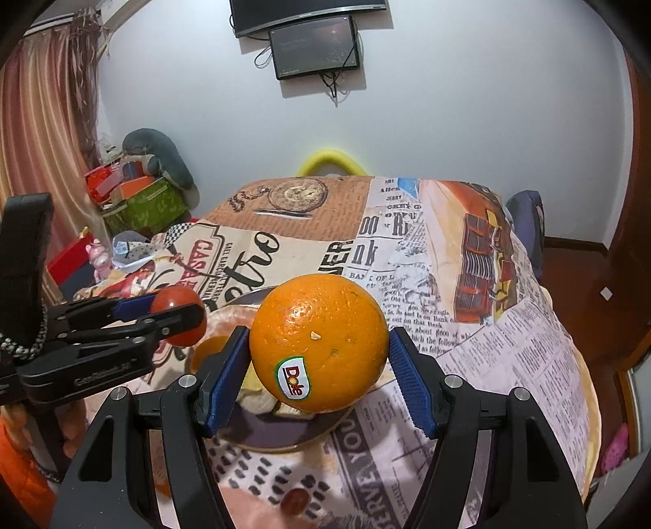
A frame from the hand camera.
distance from the point at (300, 77) to the point at (516, 340), in cm? Answer in a sentence.
The point at (300, 77) and the point at (516, 340) are 127.3 cm apart.

Give an estimate of the distance between the point at (158, 161) and the point at (302, 436). [cm] Answer in a sentence.
The direct distance between the point at (158, 161) and the point at (302, 436) works out to 160.6 cm.

From the camera, how far is the point at (158, 161), in cm? Answer in a sentence.
From where the picture was taken, the point at (158, 161) is about 119.6 cm away.

Please estimate how far the point at (217, 88) lies from the point at (136, 127). [cm] Answer in a sentence.
The point at (217, 88) and the point at (136, 127) are 73.9 cm apart.

Is the point at (302, 436) less than 8.3 cm out from the lens?
No

I need to know: is the point at (417, 280) nearer the camera than the point at (300, 77) is?
Yes

